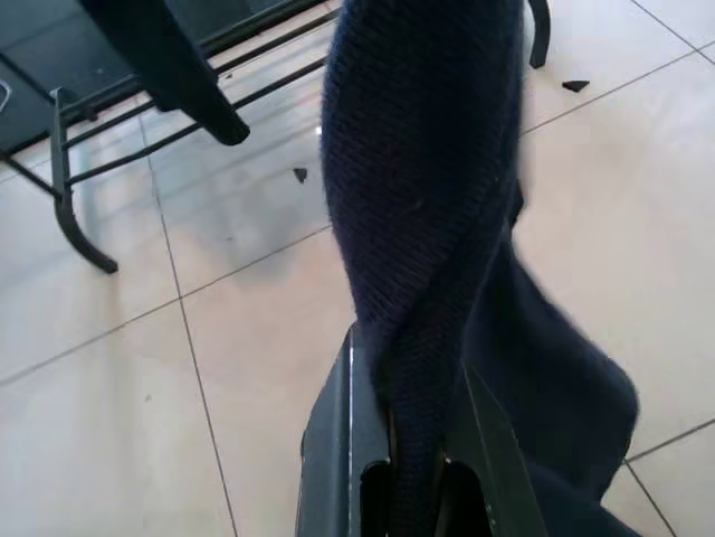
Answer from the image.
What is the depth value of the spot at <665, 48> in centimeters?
98.0 centimetres.
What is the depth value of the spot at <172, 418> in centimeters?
79.9 centimetres.
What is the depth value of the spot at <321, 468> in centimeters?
6.3 centimetres.
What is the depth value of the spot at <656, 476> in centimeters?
64.6 centimetres.
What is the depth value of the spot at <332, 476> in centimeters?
6.1 centimetres.
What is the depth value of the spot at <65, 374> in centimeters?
87.6 centimetres.
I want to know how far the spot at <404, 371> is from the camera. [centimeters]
6.6 centimetres.
